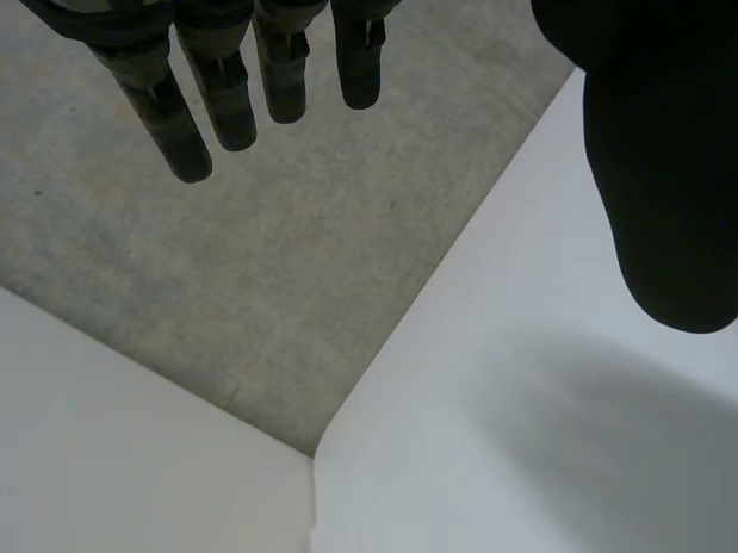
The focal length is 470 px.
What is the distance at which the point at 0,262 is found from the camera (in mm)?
572

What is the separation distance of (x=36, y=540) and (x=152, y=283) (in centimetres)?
33.4

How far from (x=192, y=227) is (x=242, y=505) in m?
0.336

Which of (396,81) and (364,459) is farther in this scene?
(396,81)

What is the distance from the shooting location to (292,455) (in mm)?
630

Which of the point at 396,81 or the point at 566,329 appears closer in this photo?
the point at 566,329

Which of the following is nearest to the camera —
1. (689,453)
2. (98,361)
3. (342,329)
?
(689,453)

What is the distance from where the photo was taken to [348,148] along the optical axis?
23.90 inches

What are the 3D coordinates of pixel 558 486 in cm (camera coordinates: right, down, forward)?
(10.0, 11.1, 24.4)

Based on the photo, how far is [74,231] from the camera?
0.578 m

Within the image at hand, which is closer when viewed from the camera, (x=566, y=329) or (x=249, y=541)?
(x=566, y=329)

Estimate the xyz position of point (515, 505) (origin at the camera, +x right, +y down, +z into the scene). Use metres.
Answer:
(0.084, 0.131, 0.263)

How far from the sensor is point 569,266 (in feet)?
1.181

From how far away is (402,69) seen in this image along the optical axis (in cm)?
60.0

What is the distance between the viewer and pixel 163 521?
0.398 m

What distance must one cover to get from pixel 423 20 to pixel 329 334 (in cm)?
42.7

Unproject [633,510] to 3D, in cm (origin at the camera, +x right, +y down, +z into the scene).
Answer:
(11.5, 10.2, 20.0)

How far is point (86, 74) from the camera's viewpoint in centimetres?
55.1

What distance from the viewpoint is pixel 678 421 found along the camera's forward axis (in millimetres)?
206

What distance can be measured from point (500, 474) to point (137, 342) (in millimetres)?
502

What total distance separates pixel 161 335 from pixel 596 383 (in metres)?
0.534

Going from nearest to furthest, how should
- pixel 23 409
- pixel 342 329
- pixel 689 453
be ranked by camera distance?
pixel 689 453, pixel 23 409, pixel 342 329

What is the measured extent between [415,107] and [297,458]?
49.2 cm
